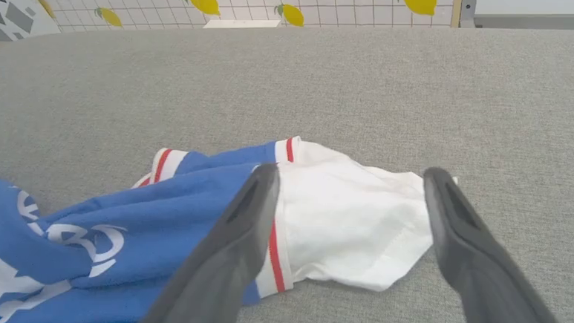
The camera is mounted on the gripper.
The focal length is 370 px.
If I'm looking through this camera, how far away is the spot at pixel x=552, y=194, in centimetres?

21.9 centimetres from the camera.

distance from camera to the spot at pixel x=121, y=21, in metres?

About 1.078 metres from the camera.

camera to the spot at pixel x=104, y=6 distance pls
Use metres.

It's about 1.059 metres away.

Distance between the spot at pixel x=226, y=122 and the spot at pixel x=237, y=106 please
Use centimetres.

I'd say 2.3 centimetres.

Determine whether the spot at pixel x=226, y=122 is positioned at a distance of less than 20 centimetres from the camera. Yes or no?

no

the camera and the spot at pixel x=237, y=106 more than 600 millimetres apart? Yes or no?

no

